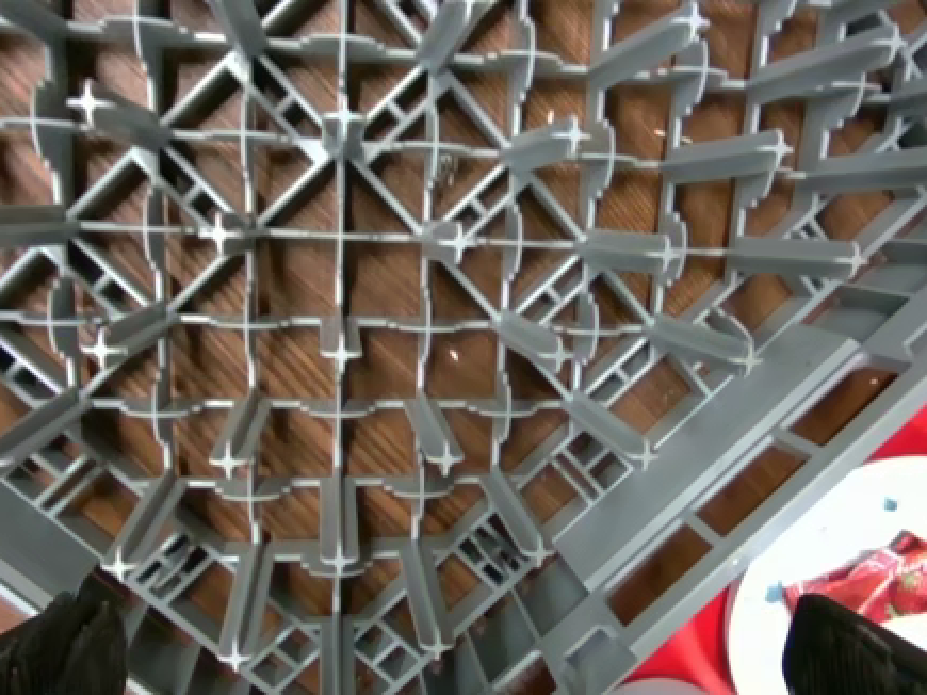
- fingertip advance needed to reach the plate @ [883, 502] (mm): 230
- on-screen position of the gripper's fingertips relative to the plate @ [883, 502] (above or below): below
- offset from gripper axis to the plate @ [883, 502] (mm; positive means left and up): [-228, -144]
